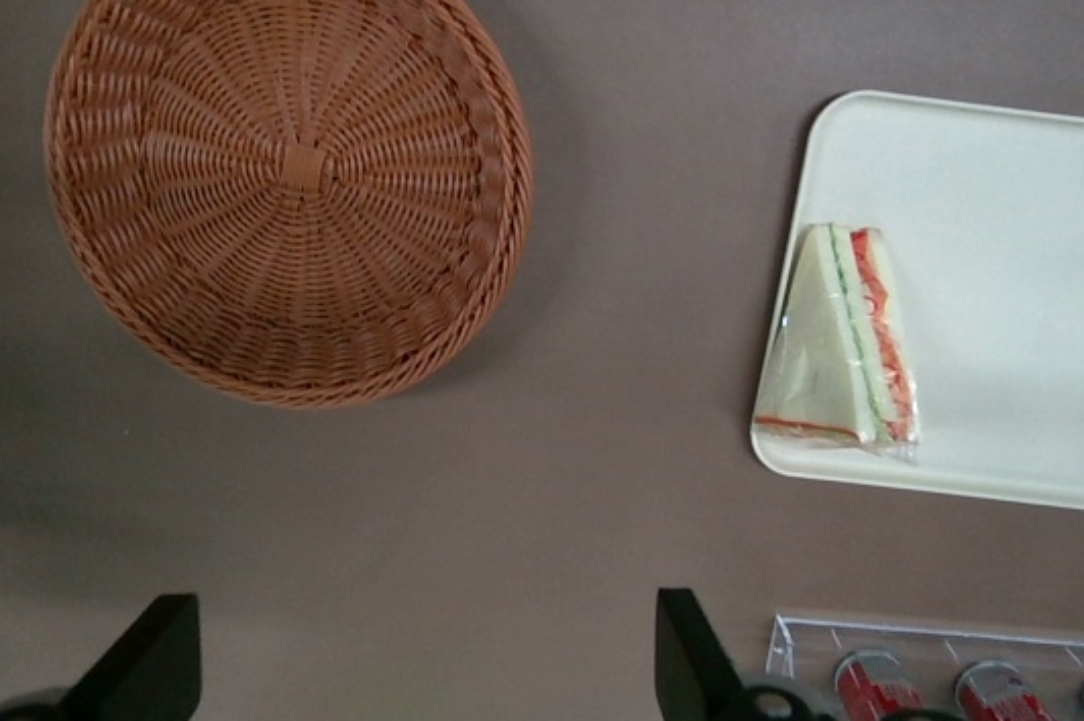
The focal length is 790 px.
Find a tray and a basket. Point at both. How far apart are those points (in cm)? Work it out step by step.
Tray: at (1048, 300), depth: about 53.2 cm
Basket: at (290, 155), depth: about 50.2 cm
Difference across the image: about 51.1 cm
Depth difference = 53.2 - 50.2 = 3.0 cm
Straight-line distance = sqrt(difference across the image^2 + depth difference^2) = sqrt(51.1^2 + 3.0^2) = 51.2 cm
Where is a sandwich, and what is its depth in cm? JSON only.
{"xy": [842, 341], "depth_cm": 46.7}
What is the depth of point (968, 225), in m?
0.520
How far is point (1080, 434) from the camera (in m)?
0.555
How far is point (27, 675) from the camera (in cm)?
63.0
